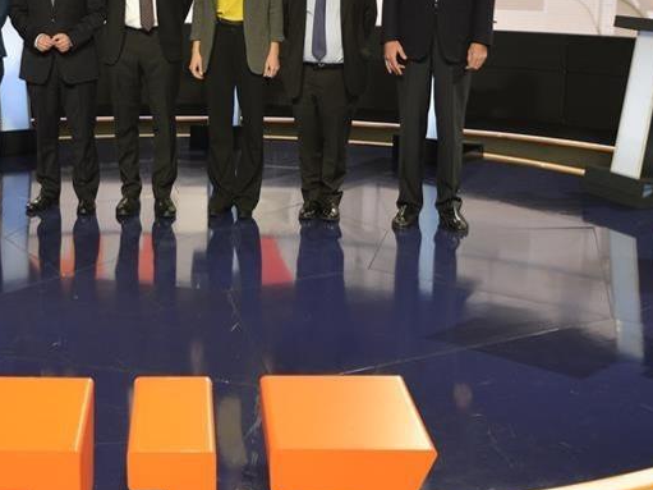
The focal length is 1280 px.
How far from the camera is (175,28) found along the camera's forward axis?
22.0 feet

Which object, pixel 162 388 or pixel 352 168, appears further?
pixel 352 168

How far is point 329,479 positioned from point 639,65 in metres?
5.69

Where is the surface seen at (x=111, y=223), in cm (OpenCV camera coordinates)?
(-116, -12, 683)

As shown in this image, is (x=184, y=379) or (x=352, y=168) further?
(x=352, y=168)

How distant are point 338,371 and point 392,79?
6168mm

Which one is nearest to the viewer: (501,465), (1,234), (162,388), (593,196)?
(162,388)

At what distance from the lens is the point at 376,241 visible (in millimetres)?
6679

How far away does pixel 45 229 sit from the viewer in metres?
6.67

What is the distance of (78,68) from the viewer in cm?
676

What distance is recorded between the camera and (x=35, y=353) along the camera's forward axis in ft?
15.8

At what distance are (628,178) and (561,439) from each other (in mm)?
3749

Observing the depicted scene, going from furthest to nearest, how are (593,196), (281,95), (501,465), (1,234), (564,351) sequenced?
1. (281,95)
2. (593,196)
3. (1,234)
4. (564,351)
5. (501,465)

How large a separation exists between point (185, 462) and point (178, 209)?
4.57 meters

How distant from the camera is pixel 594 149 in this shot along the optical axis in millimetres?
9465

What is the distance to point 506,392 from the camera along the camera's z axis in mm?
4638

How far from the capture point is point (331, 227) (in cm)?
691

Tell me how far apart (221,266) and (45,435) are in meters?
3.30

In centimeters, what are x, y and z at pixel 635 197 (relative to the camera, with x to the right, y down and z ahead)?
(176, -27, 762)

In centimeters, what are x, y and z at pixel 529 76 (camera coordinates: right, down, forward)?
(164, -138, 1066)

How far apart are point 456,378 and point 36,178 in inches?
143

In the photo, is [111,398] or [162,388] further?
[111,398]

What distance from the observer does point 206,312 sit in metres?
5.42
